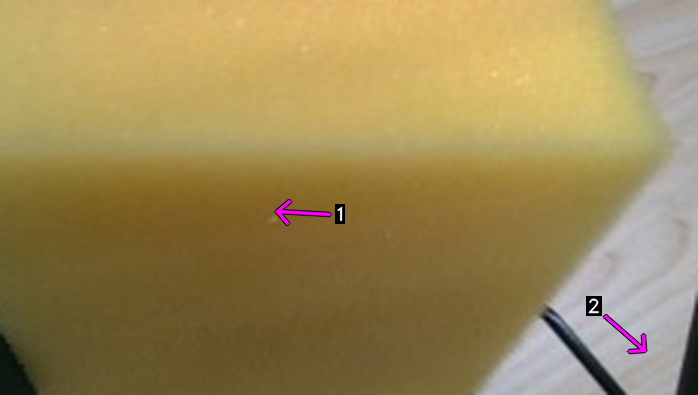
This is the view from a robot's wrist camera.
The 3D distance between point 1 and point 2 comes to 0.188 m.
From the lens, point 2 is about 0.214 m away.
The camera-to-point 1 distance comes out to 0.062 m.
